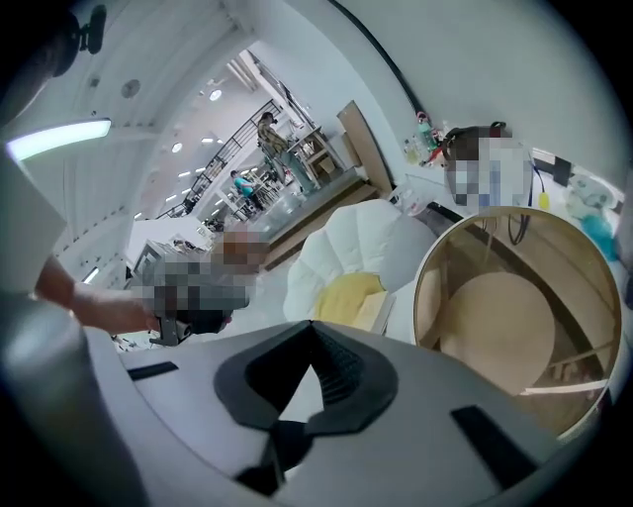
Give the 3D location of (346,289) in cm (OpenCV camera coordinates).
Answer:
(17.1, 22.4, 78.4)

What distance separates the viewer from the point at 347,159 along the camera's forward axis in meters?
2.062

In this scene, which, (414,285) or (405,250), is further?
(405,250)

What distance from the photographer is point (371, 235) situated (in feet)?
2.374

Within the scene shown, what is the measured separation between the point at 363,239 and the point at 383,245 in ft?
0.409

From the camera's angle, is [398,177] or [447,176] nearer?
[447,176]

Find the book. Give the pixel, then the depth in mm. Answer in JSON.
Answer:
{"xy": [375, 311], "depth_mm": 504}

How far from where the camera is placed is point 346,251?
0.872 metres

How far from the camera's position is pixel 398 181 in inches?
51.73

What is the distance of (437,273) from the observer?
40.5 cm

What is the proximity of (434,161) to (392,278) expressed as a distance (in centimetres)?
79.1

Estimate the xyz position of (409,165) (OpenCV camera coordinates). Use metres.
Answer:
(0.727, -0.632, 0.950)

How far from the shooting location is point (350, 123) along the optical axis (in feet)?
4.400

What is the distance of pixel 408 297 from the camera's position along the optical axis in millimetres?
460

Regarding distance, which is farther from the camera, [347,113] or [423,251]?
[347,113]

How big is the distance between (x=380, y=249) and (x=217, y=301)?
27.09 inches

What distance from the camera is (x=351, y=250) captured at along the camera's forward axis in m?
0.849

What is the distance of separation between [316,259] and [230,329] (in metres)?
1.773
